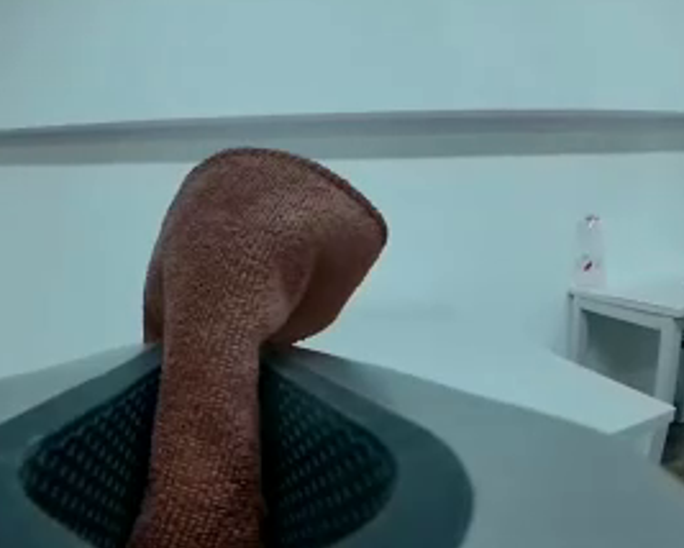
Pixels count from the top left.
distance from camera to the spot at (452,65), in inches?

Depth: 50.5 inches.

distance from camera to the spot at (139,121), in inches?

Depth: 46.6 inches.

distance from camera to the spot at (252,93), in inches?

Depth: 47.9 inches.

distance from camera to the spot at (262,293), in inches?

Depth: 4.0 inches.

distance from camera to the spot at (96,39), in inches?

Depth: 43.7 inches.

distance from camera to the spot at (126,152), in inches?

Depth: 52.3 inches.

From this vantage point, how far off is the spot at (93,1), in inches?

The spot at (93,1) sits about 42.6 inches away.

